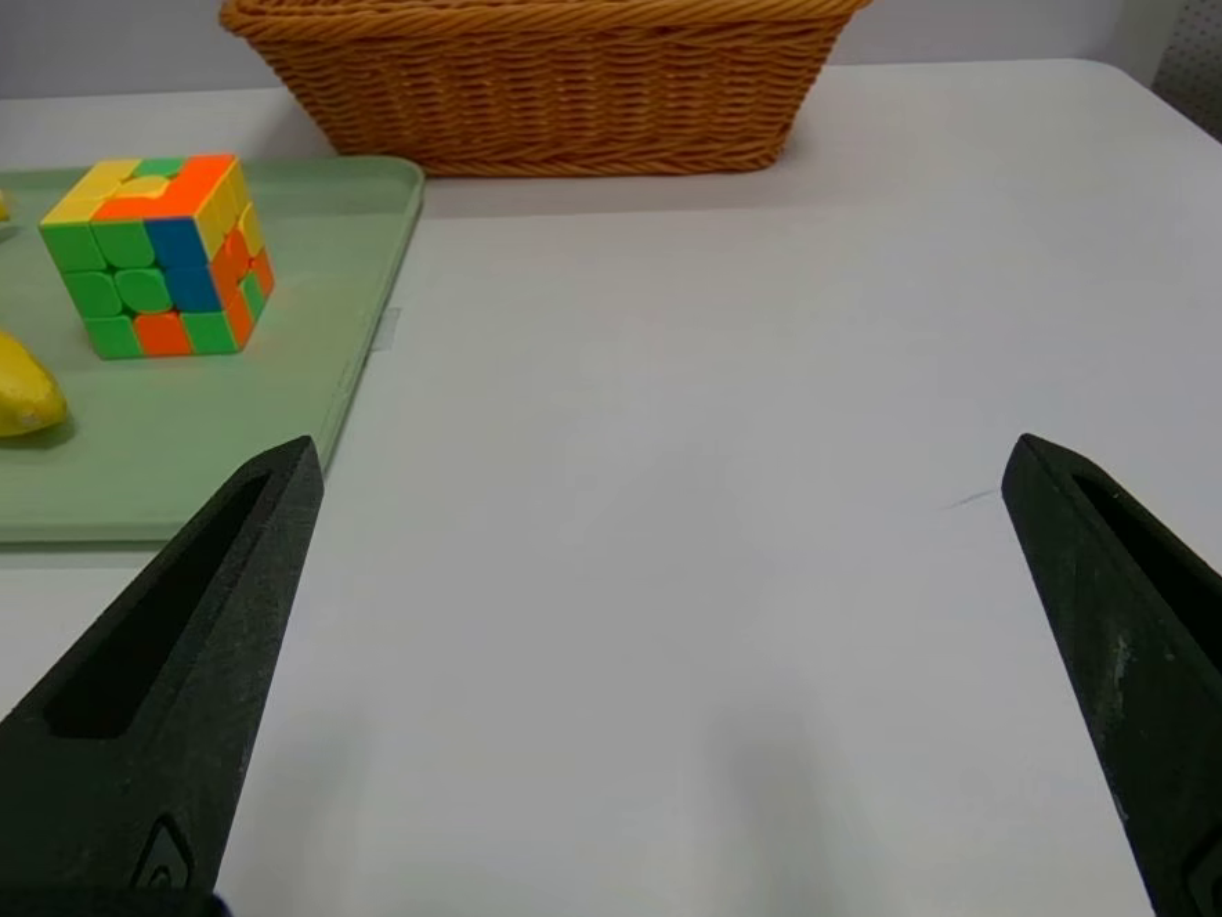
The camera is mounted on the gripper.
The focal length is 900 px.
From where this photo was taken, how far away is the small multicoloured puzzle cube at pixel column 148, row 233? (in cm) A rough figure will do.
About 30 centimeters from the camera.
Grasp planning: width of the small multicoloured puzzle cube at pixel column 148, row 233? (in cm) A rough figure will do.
Roughly 7 centimeters.
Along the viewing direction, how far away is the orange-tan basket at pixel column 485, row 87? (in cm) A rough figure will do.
About 41 centimeters from the camera.
